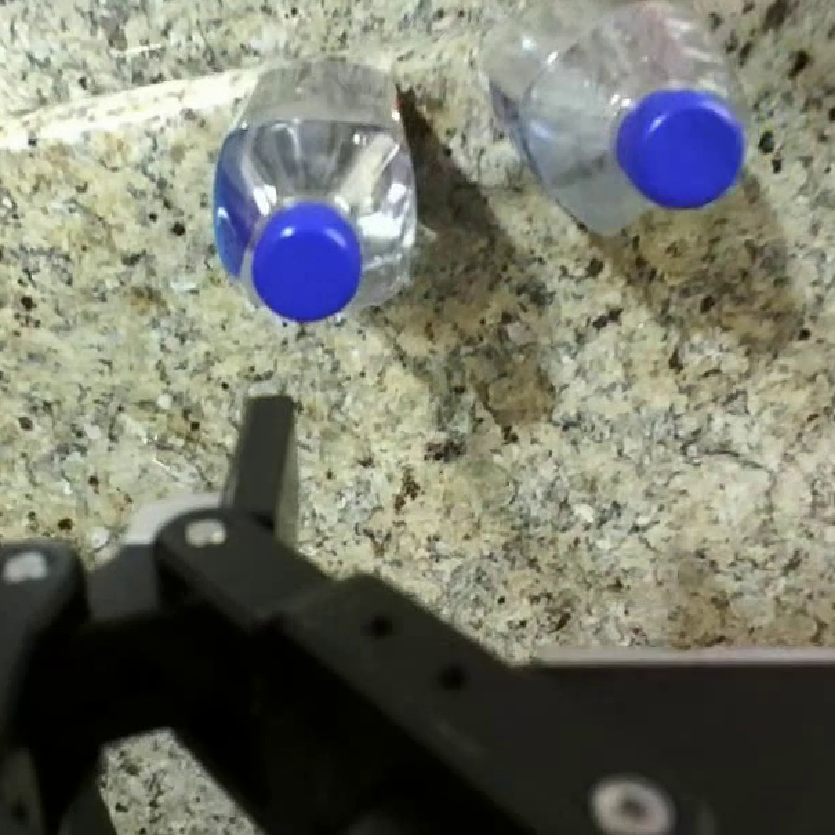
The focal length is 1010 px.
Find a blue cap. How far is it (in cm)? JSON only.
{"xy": [679, 135], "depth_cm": 26.0}
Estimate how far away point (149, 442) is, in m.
0.496
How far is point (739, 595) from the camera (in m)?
0.543
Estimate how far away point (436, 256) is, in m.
0.462
